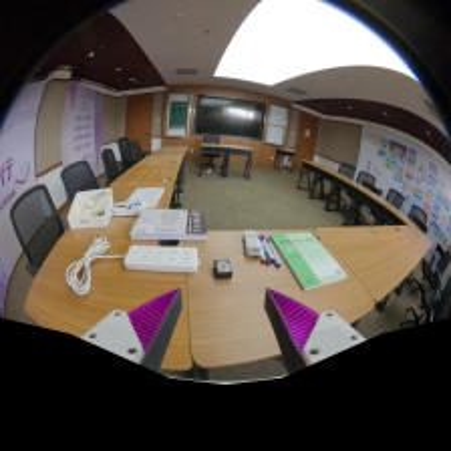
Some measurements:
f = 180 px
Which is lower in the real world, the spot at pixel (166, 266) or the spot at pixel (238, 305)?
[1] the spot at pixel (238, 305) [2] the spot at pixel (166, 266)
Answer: 1
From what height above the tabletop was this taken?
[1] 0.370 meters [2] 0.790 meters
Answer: 1
